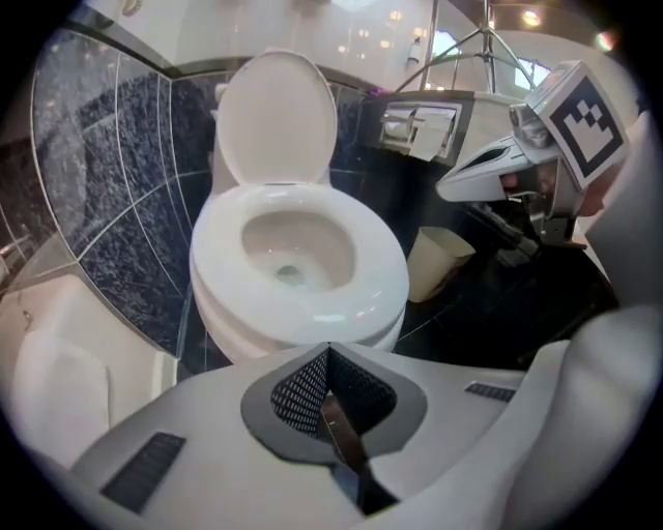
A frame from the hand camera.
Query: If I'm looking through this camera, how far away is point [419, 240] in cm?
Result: 58.3 centimeters
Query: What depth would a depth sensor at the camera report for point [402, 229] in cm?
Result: 93.3 centimeters
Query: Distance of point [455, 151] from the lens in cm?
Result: 29.9 centimeters
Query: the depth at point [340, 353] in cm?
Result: 9.1 centimeters
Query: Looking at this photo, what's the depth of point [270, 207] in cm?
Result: 37.7 centimeters
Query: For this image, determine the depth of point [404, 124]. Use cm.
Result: 39.7 centimeters
